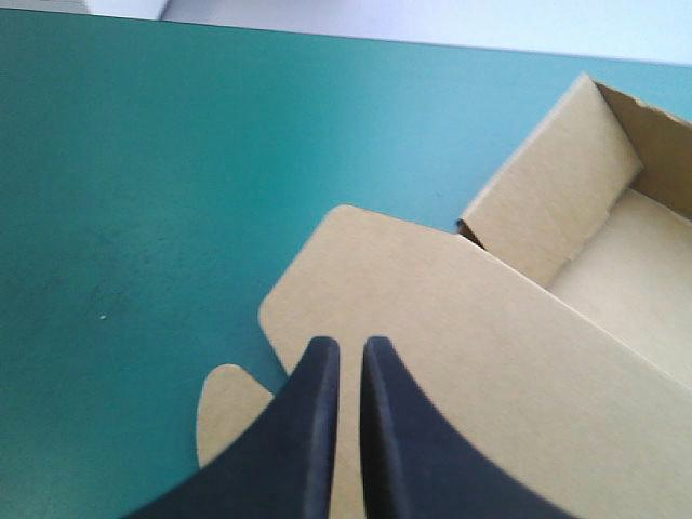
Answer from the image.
Which one is less deep in the scene, the surface at (94, 188) or the surface at (131, 36)?
The surface at (94, 188)
Q: distance between the surface at (558, 88) and the surface at (94, 188) in millimetres?
518mm
Camera distance of the surface at (558, 88) in millimetres?
583mm
Tell me the distance from the camera to the surface at (479, 79). Use millimetres.
603mm
I need the actual distance from the surface at (32, 197) to the surface at (619, 251), not the on-screen one. Use millimetres.
602mm
How far from the camera would you say the surface at (378, 158) is in millimetres?
566mm
Compute the depth of the surface at (32, 197) in camera coordinates. Use millimetres.
595mm
